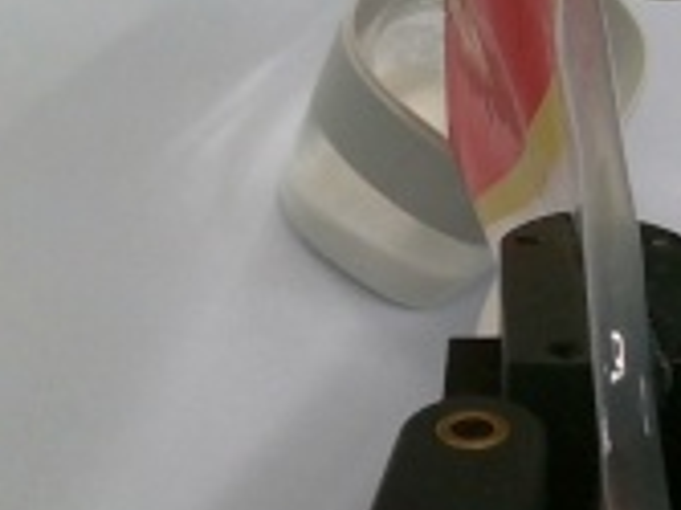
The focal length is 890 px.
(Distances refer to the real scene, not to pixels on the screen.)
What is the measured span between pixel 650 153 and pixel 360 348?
14.7 centimetres

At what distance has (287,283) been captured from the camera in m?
0.297

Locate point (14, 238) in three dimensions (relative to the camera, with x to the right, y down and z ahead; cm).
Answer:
(-9.5, -0.5, 28.5)

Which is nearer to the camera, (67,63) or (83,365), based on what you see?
(83,365)

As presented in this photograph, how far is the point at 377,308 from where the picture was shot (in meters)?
0.300

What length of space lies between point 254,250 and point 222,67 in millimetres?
67

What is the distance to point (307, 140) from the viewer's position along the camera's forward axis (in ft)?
0.852

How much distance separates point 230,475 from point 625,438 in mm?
208

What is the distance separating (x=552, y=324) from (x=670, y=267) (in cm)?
1.9

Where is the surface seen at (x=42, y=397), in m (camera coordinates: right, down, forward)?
(-0.083, 0.041, 0.271)

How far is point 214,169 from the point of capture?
1.001ft

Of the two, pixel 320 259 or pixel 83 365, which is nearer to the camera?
pixel 83 365

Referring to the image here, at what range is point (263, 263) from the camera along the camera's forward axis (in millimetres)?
298

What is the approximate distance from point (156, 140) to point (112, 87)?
0.023 meters

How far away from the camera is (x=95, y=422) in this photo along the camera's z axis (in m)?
0.271

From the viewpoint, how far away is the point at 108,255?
288mm

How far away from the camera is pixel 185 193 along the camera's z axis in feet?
0.986

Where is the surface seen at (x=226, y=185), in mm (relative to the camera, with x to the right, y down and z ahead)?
(-36, -23, 304)

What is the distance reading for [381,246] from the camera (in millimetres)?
268

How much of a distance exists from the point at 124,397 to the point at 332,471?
0.215ft
